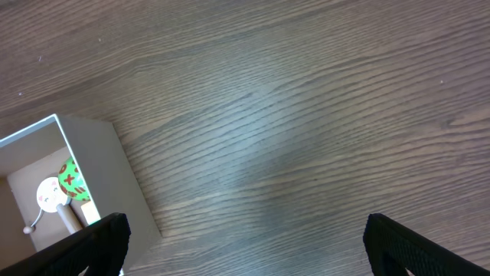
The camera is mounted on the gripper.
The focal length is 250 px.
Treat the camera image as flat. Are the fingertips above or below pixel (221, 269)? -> above
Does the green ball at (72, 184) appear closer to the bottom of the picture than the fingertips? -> no
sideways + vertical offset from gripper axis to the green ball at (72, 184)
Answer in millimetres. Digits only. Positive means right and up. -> -208, -105
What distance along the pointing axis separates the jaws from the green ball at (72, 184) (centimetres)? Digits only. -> 17.5
